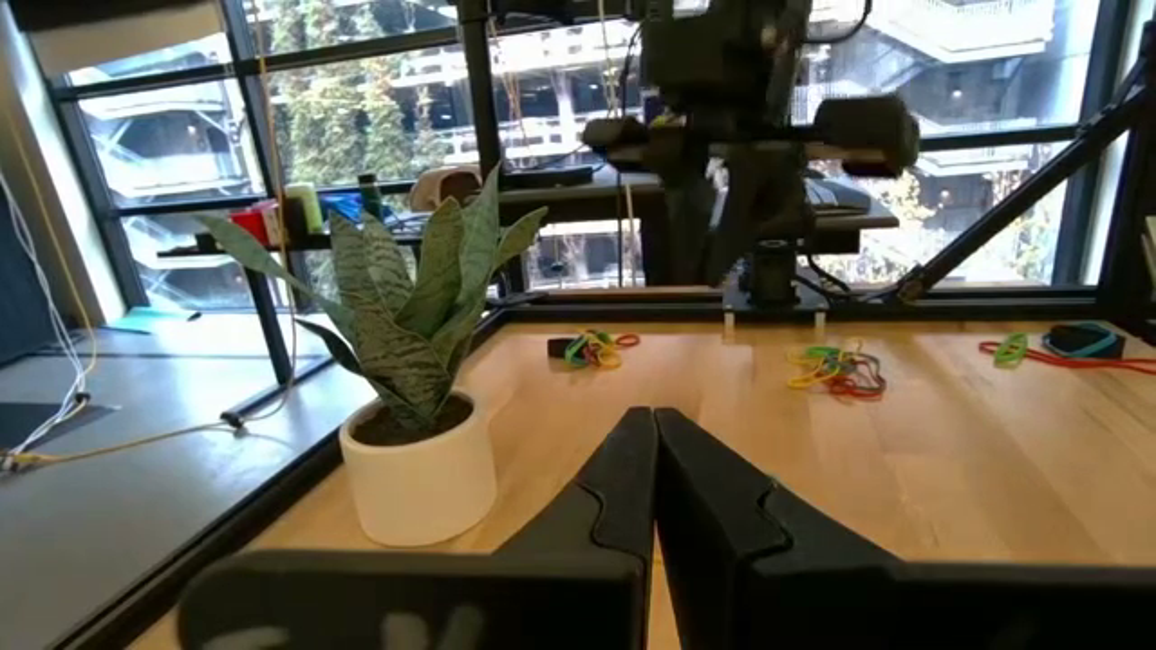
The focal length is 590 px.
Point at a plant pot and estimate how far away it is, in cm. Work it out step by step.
Location: (423, 484)
Edge pixels: (349, 480), (492, 460)
Apparent size = sqrt((492 - 349)^2 + (480 - 460)^2) = 144 px
Physical size: about 9.4 cm
Distance = focal length * physical size / apparent size = 590 * 9.4 / 144 = 38.5 cm
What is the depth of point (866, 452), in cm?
43.7
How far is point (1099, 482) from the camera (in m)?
0.378
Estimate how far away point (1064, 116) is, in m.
2.451
